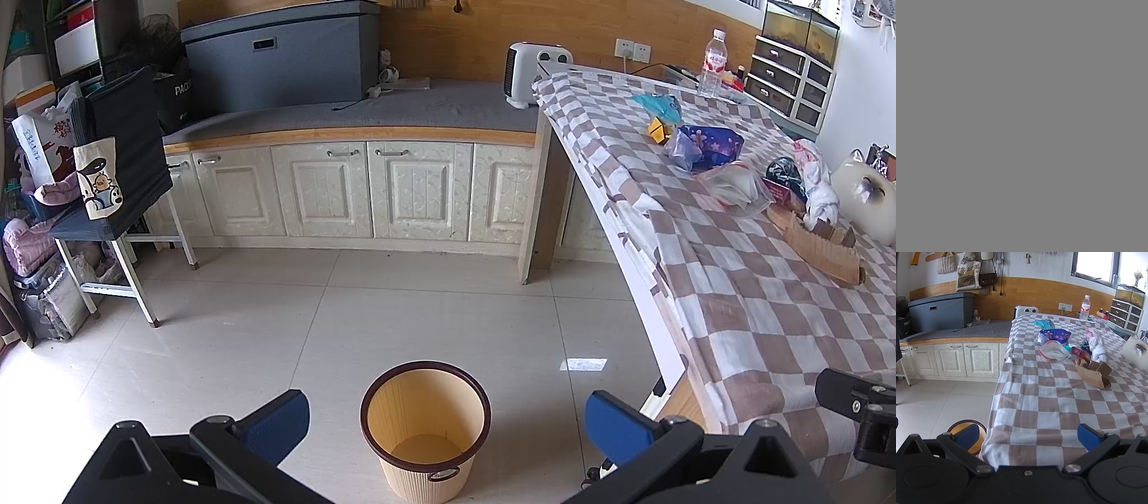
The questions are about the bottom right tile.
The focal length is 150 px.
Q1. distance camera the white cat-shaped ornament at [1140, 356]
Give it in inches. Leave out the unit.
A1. 17.9

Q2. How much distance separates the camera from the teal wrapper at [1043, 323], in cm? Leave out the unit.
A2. 60.7

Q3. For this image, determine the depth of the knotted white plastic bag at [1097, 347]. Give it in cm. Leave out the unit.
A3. 37.5

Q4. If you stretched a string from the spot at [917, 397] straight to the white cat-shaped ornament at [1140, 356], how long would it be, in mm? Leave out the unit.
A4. 1777

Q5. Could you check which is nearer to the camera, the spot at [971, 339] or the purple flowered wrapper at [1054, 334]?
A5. purple flowered wrapper at [1054, 334]

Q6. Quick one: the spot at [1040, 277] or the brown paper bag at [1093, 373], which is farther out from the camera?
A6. spot at [1040, 277]

